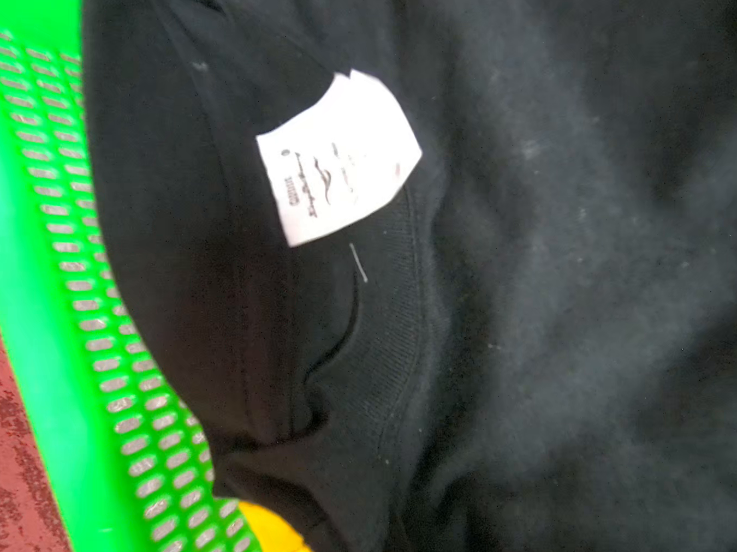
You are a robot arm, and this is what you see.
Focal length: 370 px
**Which is nearer to the camera, would you say: the white paper label or the black t-shirt?**
the black t-shirt

**the white paper label how wide**
0.047 m

